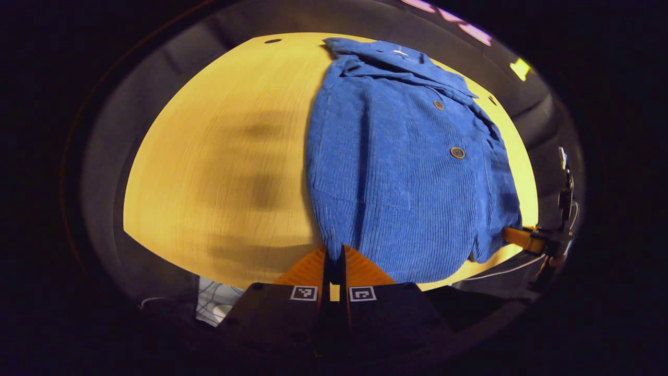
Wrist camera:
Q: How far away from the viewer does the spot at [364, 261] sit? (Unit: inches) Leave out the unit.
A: 4.5
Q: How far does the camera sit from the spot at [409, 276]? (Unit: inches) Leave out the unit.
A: 5.8
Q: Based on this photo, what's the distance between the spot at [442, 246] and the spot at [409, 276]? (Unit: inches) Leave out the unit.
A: 2.1
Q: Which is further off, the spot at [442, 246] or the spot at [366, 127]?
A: spot at [366, 127]
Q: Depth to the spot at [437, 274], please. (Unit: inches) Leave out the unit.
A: 5.6
